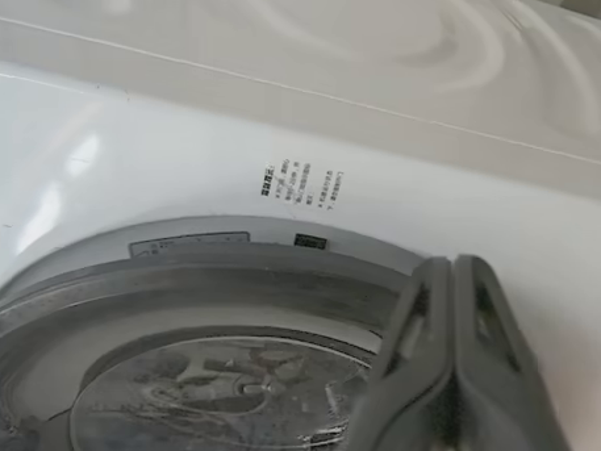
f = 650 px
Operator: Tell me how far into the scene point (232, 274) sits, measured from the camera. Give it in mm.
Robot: I'd say 392 mm.
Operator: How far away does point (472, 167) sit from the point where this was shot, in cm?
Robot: Somewhere near 38.5 cm.
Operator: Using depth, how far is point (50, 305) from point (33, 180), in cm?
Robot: That's roughly 7.7 cm.
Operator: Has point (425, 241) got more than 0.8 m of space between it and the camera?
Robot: no
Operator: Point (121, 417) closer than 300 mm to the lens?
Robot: no
